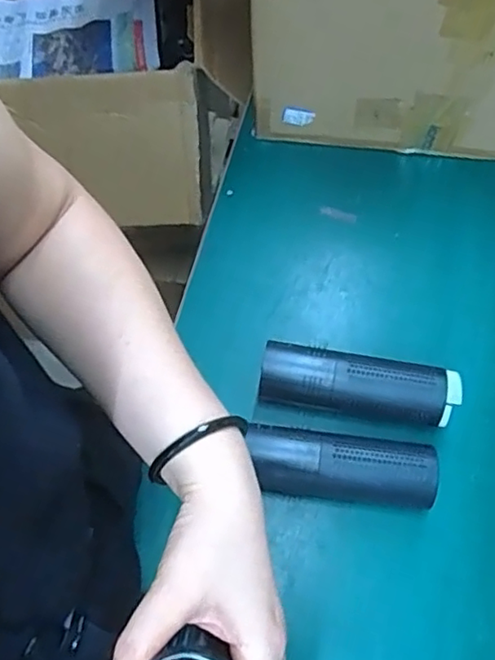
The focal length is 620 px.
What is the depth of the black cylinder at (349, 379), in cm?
56.6
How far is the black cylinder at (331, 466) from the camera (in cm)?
54.0
